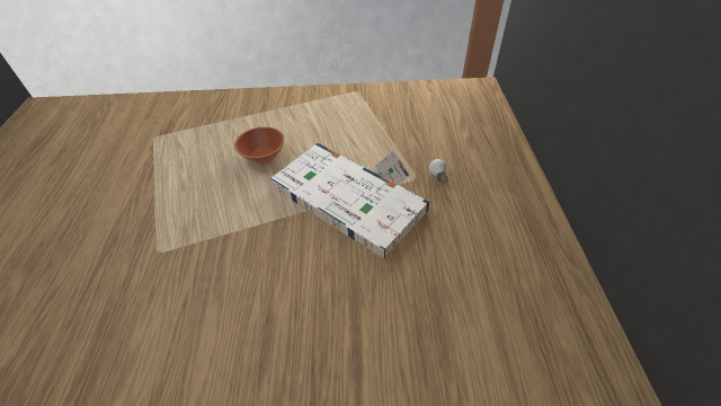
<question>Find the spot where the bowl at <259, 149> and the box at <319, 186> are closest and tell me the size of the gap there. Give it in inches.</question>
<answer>Approximately 1.3 inches</answer>
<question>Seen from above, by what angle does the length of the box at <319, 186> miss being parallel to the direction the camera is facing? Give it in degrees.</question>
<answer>Approximately 50 degrees</answer>
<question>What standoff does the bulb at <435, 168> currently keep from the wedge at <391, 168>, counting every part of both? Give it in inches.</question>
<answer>Approximately 1.4 inches</answer>
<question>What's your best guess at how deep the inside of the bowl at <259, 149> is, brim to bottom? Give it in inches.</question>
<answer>Approximately 1.2 inches</answer>
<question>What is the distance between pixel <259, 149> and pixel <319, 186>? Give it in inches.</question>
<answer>Approximately 7.0 inches</answer>
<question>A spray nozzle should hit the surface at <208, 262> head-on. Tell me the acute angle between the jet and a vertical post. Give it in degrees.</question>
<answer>Approximately 0 degrees</answer>
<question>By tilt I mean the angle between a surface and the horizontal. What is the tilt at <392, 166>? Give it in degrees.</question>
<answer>Approximately 40 degrees</answer>
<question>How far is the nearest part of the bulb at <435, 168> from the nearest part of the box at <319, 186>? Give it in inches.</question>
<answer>Approximately 2.2 inches</answer>
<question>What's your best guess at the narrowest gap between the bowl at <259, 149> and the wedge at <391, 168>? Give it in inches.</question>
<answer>Approximately 7.0 inches</answer>
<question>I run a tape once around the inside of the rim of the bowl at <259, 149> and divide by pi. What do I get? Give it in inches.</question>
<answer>Approximately 3.3 inches</answer>
